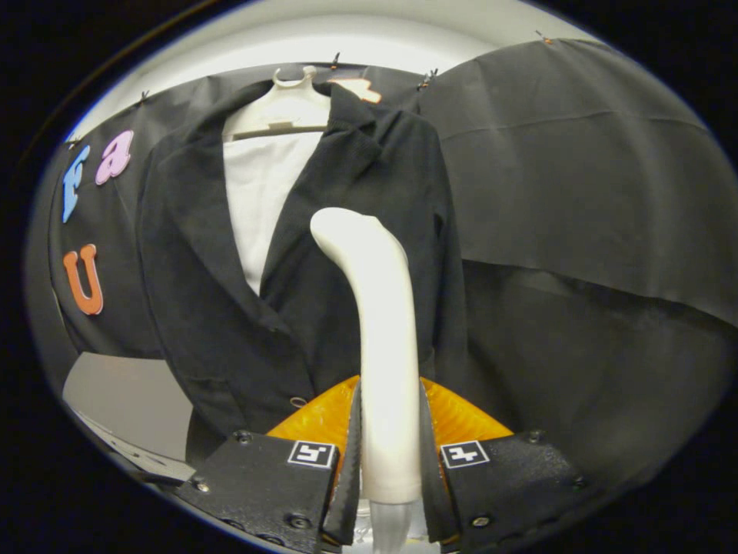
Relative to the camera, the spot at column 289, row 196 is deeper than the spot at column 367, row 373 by 0.113 metres.
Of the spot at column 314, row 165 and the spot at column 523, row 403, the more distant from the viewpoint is the spot at column 523, row 403.
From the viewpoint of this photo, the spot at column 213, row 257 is 0.195 metres away.
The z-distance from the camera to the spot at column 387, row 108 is 0.261 metres.
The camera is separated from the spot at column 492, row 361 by 0.564 metres.
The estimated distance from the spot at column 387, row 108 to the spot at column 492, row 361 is 0.678 metres.
